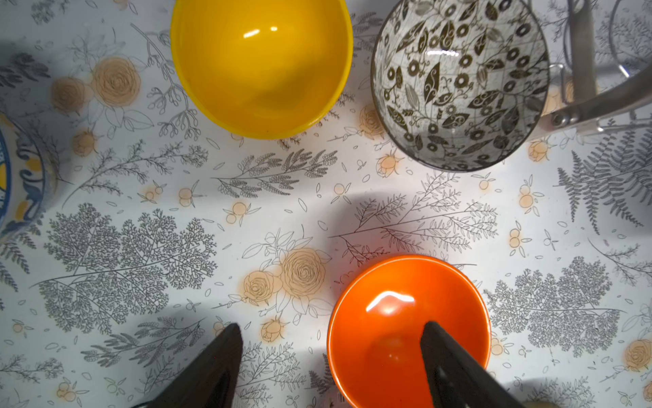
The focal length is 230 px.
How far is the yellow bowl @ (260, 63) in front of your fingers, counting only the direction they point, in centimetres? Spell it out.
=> Fifteen centimetres
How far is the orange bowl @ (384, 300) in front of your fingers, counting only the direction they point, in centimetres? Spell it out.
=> Eight centimetres
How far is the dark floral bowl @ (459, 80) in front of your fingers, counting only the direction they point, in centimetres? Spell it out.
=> Fifteen centimetres
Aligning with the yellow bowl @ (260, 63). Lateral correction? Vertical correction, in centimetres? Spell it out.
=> Left by six centimetres; up by ten centimetres
